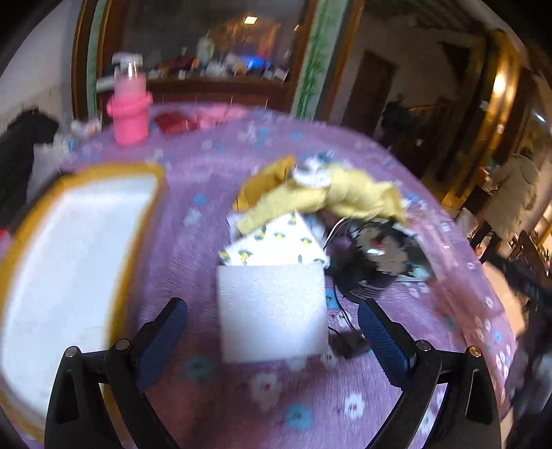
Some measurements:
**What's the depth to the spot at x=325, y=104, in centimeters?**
Looks like 110 cm.

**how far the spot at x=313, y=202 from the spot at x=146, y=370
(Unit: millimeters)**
roughly 163 mm

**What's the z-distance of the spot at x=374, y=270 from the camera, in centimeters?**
Roughly 16 cm from the viewpoint.

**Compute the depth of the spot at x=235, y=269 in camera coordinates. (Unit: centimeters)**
It's roughly 14 cm from the lens.

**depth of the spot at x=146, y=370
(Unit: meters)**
Looks like 0.06 m.

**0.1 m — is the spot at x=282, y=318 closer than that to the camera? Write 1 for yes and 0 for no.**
0

